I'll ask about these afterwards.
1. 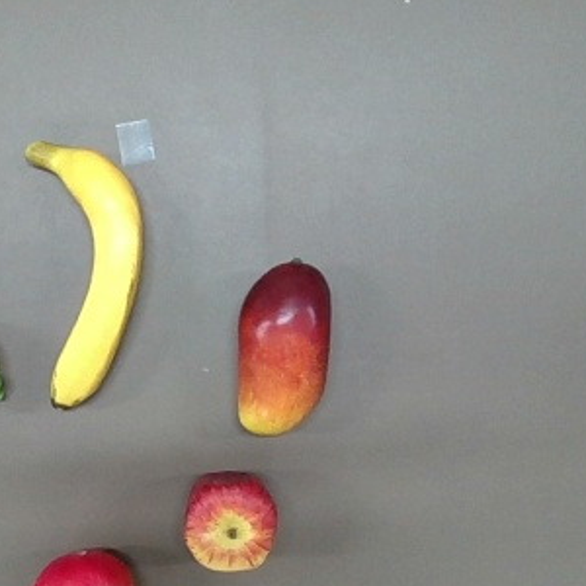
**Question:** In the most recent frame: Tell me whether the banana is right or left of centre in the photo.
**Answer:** Left.

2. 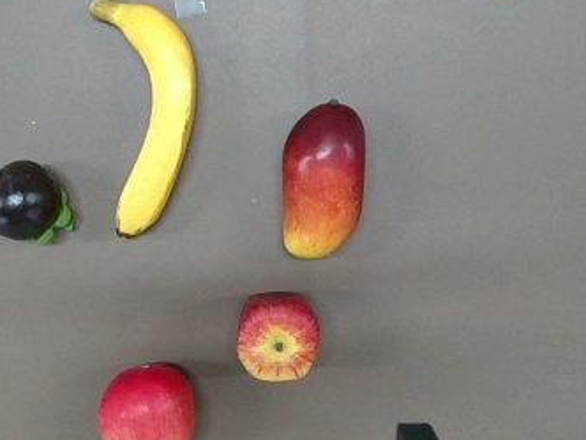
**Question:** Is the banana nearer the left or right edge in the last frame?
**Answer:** Left.

